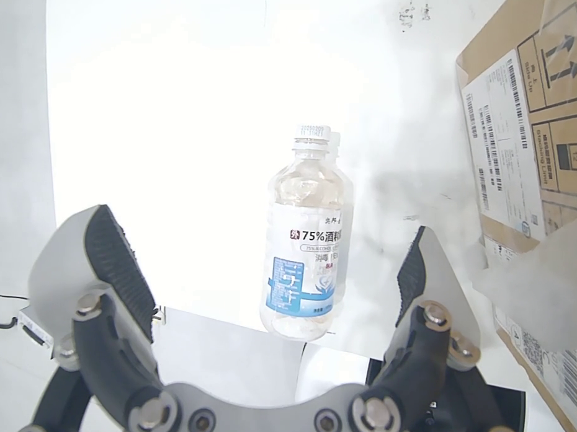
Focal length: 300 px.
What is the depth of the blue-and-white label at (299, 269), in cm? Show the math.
Physical size ≈ 8.9 cm
Opposite edges: (295, 316), (306, 208)
Size in the image = √((306 − 295)² + (316 − 208)²) = 109 px
Distance from the camera = focal length × physical size ÷ size in the image = 300 × 8.9 ÷ 109 = 24.5 cm
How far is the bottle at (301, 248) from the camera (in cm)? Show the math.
Physical size ≈ 17.6 cm
Opposite edges: (295, 339), (311, 125)
Size in the image = √((311 − 295)² + (339 − 125)²) = 215 px
Distance from the camera = focal length × physical size ÷ size in the image = 300 × 17.6 ÷ 215 = 24.6 cm
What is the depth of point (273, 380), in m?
1.024
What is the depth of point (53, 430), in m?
0.067
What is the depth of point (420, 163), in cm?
25.3
